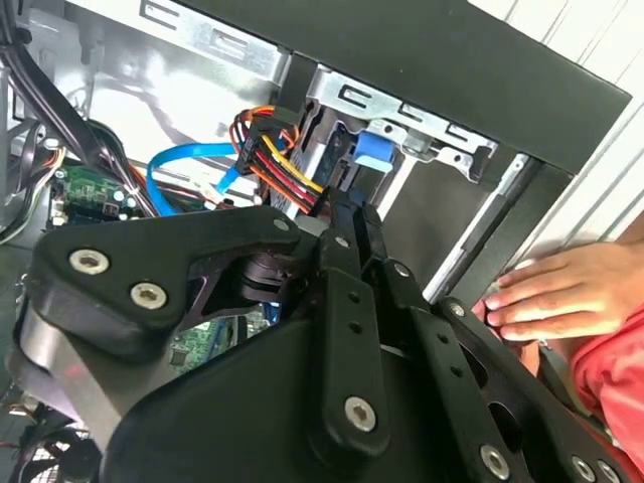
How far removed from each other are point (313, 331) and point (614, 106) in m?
0.158

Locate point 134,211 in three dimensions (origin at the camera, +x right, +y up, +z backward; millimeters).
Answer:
(-148, 22, -317)

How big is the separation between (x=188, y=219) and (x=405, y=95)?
93mm

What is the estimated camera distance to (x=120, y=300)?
2.57 inches

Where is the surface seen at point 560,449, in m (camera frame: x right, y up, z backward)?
(0.049, -0.042, -0.080)

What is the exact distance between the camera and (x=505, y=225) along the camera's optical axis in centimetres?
18.2

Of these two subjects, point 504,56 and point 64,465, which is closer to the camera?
point 504,56

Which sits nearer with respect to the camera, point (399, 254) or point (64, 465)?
point (399, 254)

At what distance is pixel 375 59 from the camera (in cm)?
13.7

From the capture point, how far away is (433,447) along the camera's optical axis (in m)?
0.071

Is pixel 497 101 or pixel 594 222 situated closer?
pixel 497 101

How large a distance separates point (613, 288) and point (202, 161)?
16.01 inches

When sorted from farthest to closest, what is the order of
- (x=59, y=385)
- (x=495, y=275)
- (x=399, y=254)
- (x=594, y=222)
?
1. (x=594, y=222)
2. (x=399, y=254)
3. (x=495, y=275)
4. (x=59, y=385)

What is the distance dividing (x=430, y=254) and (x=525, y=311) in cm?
22.8

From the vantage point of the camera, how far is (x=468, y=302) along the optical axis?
204 millimetres

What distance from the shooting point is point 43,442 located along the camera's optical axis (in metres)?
0.350

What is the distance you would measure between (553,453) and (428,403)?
0.028 m

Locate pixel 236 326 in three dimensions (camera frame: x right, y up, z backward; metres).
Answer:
(-0.074, -0.077, -0.356)

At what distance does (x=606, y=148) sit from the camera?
1.216ft

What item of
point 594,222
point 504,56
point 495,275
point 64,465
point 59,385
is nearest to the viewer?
point 59,385

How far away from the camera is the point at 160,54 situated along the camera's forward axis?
11.04 inches

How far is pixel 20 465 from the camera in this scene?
0.327 meters
